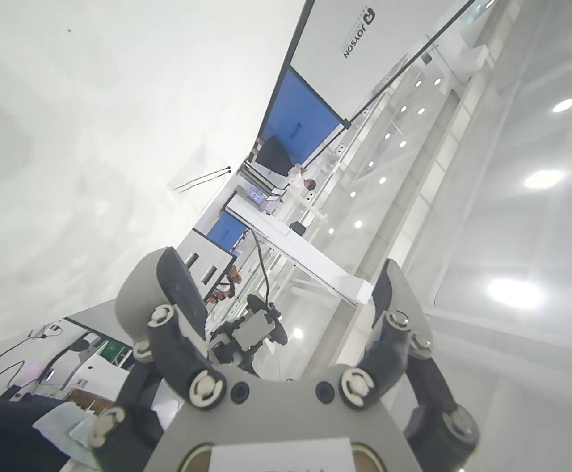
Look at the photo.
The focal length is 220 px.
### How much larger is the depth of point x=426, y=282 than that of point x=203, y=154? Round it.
Something like 2.6 metres.

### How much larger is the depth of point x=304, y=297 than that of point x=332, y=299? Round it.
Something like 0.5 metres.

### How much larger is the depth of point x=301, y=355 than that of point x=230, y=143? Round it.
Something like 2.9 metres.

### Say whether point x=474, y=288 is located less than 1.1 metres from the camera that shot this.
No

